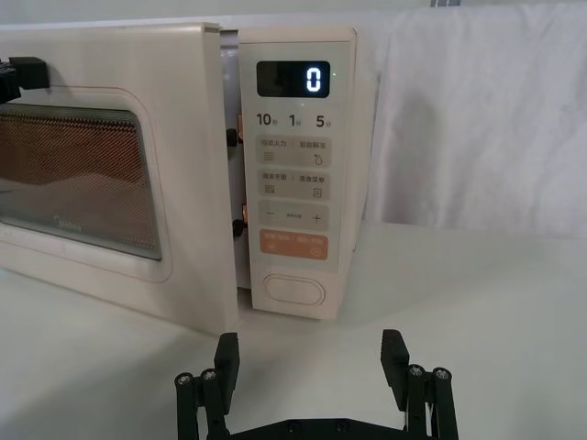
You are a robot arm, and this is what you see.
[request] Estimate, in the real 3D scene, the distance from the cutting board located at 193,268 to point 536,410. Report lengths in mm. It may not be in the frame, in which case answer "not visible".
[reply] not visible
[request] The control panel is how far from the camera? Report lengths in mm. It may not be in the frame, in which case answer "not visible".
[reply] 276mm.
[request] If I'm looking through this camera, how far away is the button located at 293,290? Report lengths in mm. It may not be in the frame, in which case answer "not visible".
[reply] 323mm.
